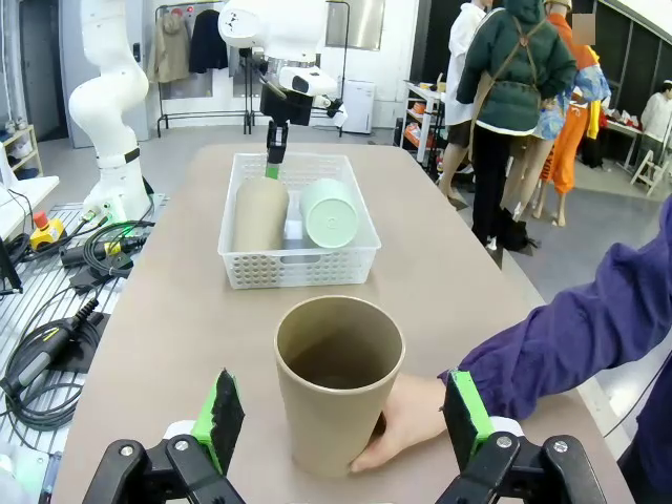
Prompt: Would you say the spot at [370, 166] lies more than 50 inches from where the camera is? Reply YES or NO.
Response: NO

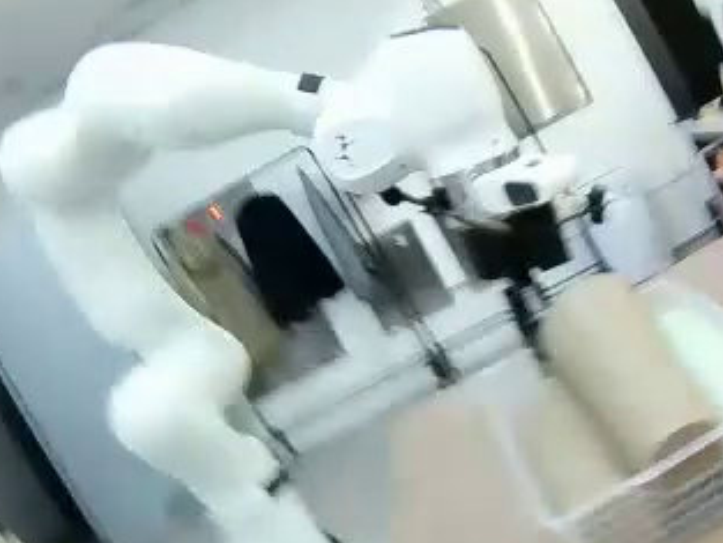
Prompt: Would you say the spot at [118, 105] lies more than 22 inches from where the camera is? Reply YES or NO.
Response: YES

